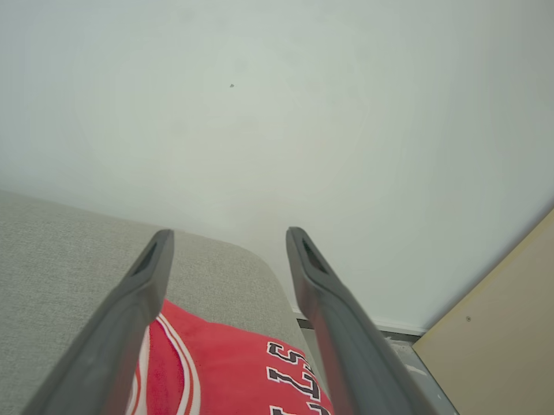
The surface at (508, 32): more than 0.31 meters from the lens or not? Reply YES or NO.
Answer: YES
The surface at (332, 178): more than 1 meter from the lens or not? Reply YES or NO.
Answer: NO
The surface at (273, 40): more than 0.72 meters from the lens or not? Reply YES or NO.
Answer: NO
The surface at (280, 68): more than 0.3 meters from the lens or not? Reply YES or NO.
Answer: YES
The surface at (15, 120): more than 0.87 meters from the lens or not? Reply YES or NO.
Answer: NO
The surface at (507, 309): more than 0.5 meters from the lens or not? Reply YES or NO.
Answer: YES
